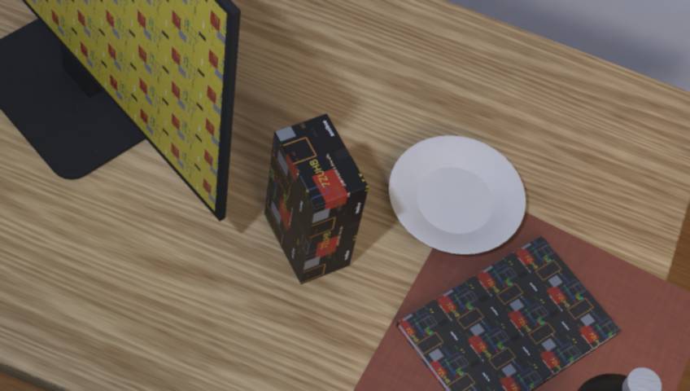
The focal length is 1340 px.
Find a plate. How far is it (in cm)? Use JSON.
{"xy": [457, 195], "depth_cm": 159.6}
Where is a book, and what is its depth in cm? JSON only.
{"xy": [509, 324], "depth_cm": 150.3}
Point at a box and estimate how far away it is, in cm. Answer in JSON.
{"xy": [314, 198], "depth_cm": 137.1}
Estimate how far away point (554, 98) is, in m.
1.694
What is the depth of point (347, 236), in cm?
146.5
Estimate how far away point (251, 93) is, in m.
1.645
